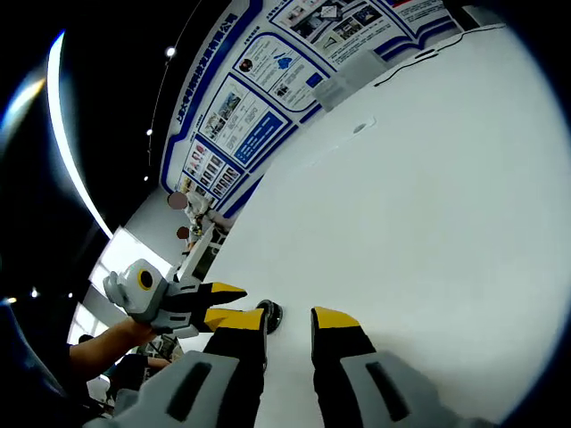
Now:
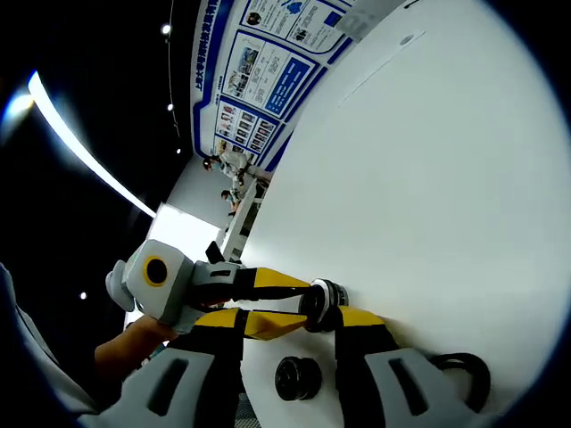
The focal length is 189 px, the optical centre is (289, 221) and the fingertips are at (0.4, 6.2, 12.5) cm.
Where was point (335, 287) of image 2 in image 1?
[277, 304]
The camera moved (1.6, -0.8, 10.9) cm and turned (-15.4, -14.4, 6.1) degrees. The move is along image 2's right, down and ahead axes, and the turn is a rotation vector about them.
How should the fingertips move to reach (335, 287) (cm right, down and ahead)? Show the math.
In image 1: (277, 304)
Lens distortion: too large to triangulate
Depth by eye ~ 13.1 cm
Right of the camera ~ 3.4 cm
Down from the camera ~ 4.9 cm
Offset = (right, down, depth) - fingertips = (3.4, 4.9, 13.1) - (0.4, 6.2, 12.5) = (3.0, -1.3, 0.6) cm
Would closing now pinch that exact spot? maybe
